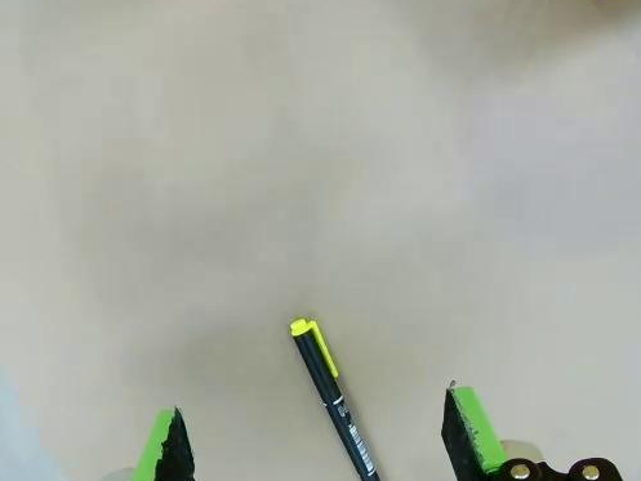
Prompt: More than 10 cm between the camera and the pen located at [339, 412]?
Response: yes

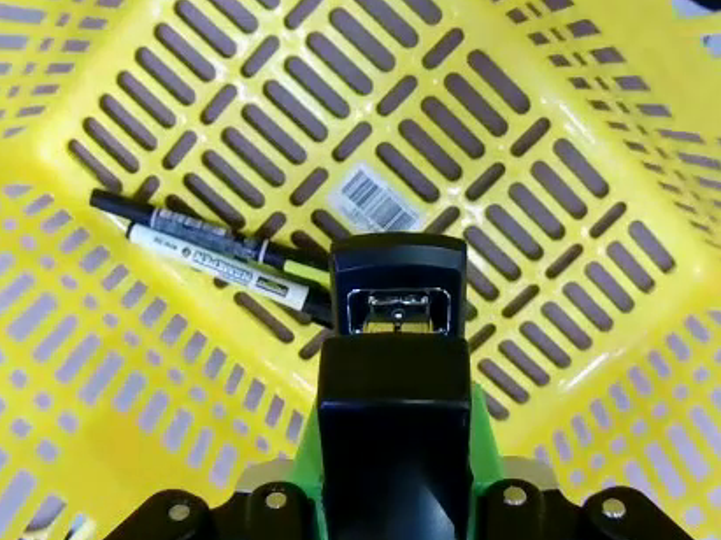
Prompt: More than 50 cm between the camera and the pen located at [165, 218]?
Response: no

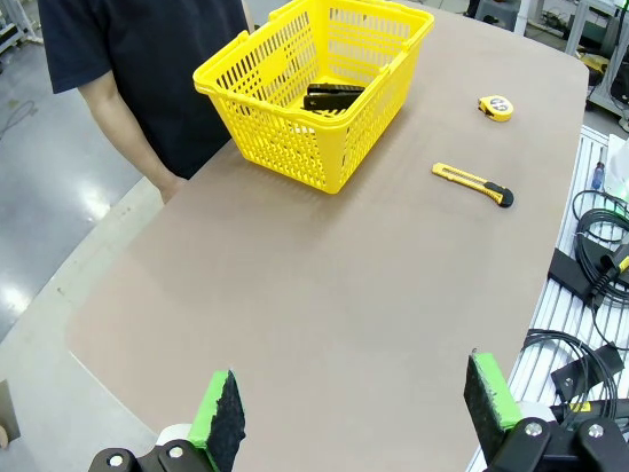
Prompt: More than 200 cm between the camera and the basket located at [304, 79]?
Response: no

